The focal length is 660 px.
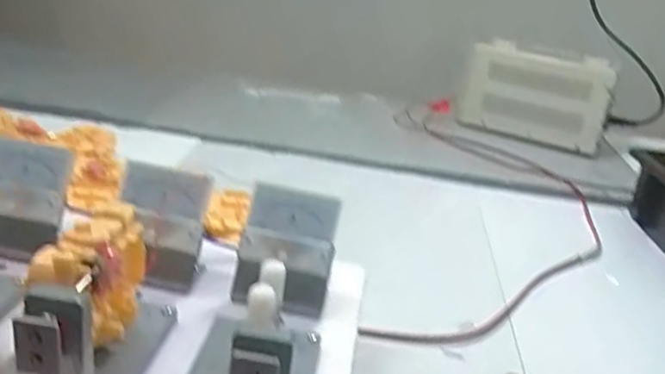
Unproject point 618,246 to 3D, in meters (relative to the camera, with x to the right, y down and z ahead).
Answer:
(0.337, 0.069, 0.781)

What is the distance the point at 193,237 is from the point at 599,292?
0.44m

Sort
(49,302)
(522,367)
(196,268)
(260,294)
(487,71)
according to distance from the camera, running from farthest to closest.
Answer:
(487,71), (522,367), (196,268), (260,294), (49,302)

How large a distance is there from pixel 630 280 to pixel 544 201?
0.644 ft

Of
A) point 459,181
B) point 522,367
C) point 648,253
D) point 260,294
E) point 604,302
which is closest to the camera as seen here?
point 260,294

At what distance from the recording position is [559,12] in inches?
67.38

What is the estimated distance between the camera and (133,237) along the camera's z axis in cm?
37.0

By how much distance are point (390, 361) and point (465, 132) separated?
695 mm

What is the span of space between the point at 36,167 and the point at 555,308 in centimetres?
47.3

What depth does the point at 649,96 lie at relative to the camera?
111.4 cm

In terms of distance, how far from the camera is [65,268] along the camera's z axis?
1.047 feet

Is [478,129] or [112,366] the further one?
[478,129]

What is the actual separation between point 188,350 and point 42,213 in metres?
0.15

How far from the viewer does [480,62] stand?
1105 mm

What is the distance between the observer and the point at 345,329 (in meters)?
0.44

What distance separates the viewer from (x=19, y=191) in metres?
0.46

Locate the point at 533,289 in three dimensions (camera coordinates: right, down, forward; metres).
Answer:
(0.200, 0.102, 0.661)

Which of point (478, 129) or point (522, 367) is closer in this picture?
point (522, 367)

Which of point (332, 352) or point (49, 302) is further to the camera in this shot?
point (332, 352)

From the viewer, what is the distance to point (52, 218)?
45.6cm

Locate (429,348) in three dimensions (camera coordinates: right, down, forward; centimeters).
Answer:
(7.9, 13.2, 54.4)

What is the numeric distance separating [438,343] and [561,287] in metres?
0.19

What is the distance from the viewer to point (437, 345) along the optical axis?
55.1cm
